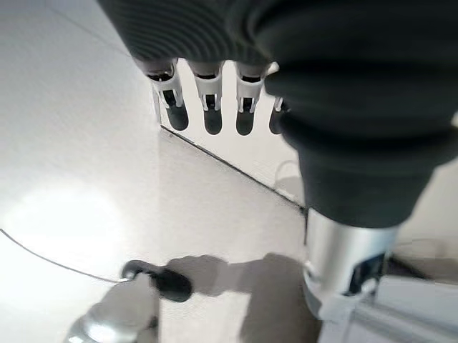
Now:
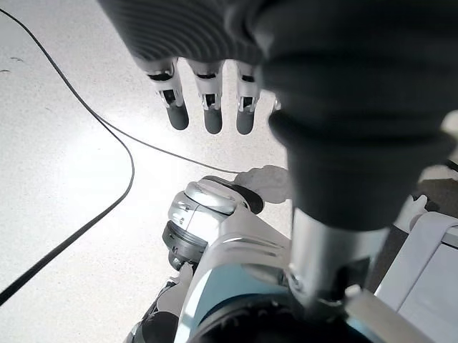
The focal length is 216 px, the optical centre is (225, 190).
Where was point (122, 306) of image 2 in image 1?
out of view
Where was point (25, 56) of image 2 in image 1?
out of view
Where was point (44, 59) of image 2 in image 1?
out of view
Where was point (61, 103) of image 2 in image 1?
out of view
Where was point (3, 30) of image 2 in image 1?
out of view
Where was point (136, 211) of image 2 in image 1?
[35, 304]
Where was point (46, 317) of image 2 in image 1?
out of view
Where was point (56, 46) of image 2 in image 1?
out of view
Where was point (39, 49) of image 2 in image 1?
out of view
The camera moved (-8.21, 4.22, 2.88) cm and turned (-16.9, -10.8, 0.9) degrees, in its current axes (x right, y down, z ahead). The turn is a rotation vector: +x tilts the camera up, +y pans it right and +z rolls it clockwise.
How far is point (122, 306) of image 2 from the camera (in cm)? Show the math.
Same point in image 1: out of view, so can't triangulate
Depth by eye: about 63.9 cm
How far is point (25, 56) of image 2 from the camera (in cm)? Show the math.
Same point in image 1: out of view, so can't triangulate
Depth by eye: about 58.5 cm
